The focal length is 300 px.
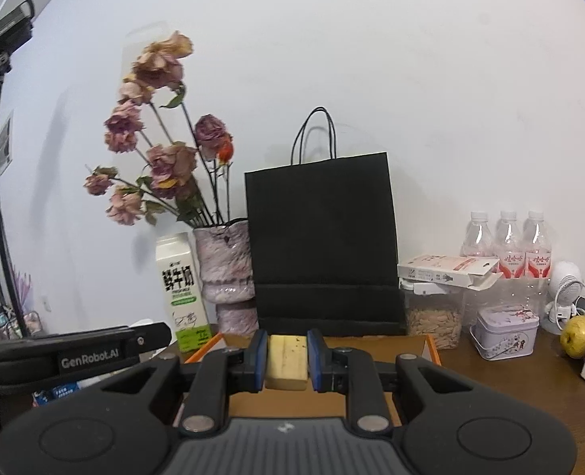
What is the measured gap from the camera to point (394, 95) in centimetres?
48.7

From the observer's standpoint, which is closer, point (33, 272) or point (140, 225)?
point (140, 225)

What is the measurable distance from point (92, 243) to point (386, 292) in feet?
3.068

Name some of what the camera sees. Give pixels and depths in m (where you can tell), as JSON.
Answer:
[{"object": "tin", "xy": [504, 332], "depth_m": 0.353}, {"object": "seed jar", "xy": [432, 322], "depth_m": 0.430}, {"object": "pale yellow block", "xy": [286, 362], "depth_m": 0.106}, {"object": "pear", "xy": [578, 336]}]

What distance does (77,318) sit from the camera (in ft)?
3.287

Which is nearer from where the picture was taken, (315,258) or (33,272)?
(315,258)

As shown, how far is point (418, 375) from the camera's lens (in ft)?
0.238

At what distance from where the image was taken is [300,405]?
1.162 ft

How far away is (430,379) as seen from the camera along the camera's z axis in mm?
73

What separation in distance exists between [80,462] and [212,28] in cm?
79.9

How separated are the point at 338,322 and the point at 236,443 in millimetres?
453

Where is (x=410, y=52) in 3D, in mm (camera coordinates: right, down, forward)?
(225, -359, 456)

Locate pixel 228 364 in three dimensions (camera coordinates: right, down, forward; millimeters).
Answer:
(-21, 41, 89)

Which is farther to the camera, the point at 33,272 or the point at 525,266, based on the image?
the point at 33,272

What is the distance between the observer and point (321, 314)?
488 millimetres

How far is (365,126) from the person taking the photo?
0.517 meters

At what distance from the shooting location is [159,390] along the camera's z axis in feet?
0.209

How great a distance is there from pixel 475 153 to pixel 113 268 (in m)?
1.018
